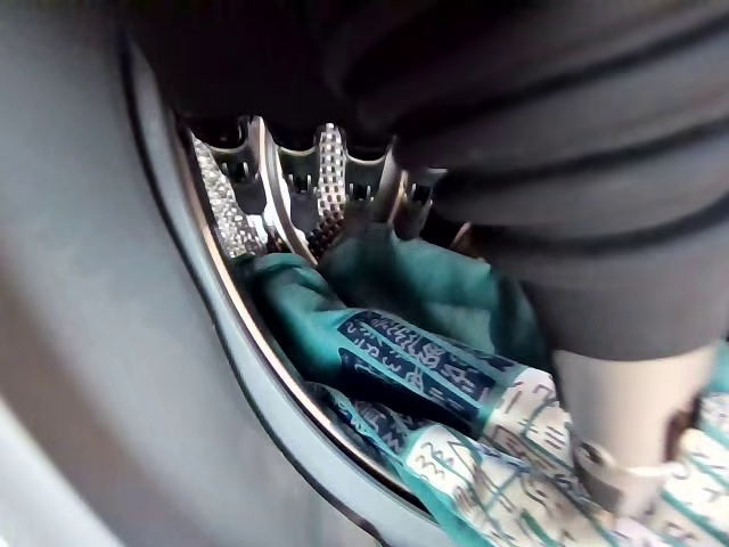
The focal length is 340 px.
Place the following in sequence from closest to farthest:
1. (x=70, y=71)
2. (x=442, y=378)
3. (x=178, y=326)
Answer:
(x=70, y=71)
(x=442, y=378)
(x=178, y=326)

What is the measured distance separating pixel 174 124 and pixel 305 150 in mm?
41

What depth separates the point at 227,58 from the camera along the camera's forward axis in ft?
0.176

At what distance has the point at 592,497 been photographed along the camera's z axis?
0.077m

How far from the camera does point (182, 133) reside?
0.271 feet

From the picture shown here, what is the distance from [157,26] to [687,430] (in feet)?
0.377

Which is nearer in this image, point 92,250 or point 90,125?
point 90,125

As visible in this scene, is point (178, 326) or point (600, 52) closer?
point (600, 52)

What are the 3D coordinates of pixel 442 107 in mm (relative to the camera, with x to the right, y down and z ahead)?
(16, -41, 80)

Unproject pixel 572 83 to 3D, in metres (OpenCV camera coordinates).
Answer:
(0.040, -0.040, 0.069)

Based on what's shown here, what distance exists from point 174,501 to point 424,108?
16.5 cm

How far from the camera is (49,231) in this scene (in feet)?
0.203

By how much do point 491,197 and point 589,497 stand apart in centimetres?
7.4

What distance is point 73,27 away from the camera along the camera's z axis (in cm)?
6.3

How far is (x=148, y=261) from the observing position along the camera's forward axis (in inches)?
5.60

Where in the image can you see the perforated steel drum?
(329, 158)

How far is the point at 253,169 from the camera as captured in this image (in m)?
0.116

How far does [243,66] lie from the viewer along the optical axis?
0.055 m
